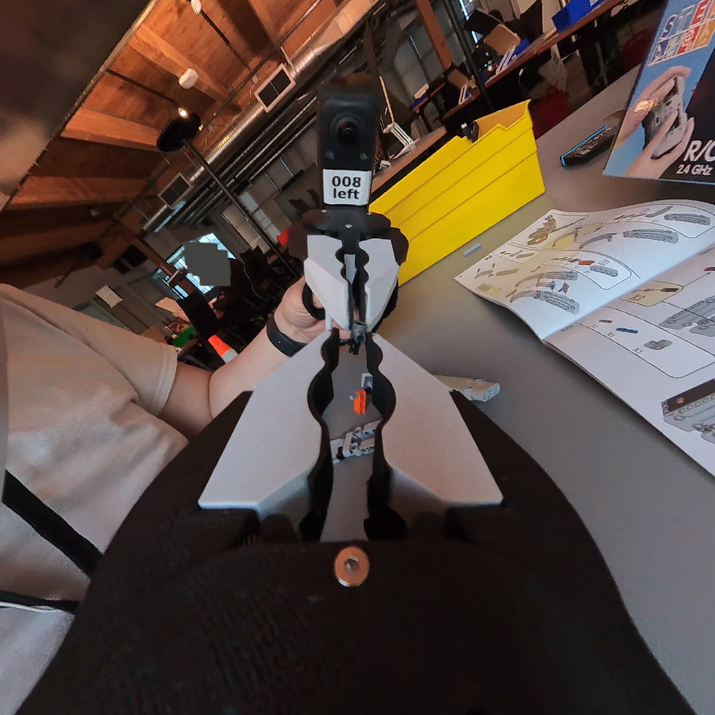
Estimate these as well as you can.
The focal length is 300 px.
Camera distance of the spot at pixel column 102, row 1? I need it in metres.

1.910m.

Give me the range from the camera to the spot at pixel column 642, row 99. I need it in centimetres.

21.9cm.

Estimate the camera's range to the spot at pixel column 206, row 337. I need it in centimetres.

243.4cm.

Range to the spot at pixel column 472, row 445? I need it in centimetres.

7.7cm.

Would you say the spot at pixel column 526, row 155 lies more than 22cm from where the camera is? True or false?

True.

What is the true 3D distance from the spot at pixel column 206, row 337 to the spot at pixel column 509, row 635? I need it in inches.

106.5in.

